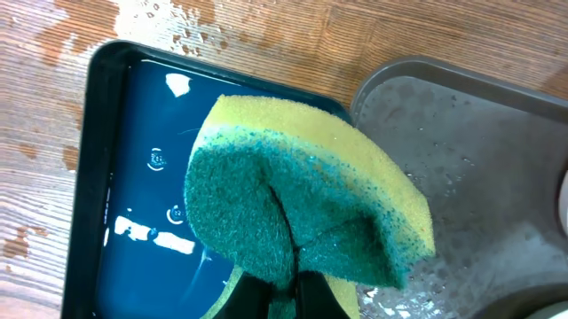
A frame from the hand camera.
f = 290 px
Relative to the camera, is the surface at 21,212 nearer than the surface at 319,256?

no

Pick the nearer of the surface at 12,232 and the surface at 351,220.

the surface at 351,220

Work out how far the surface at 429,97 is from the camera's viewpoint.

9.3 in

Determine the distance from the surface at 351,220 to the surface at 319,256.

0.5 in

what is distance of the surface at 304,58 to the camera

9.1 in

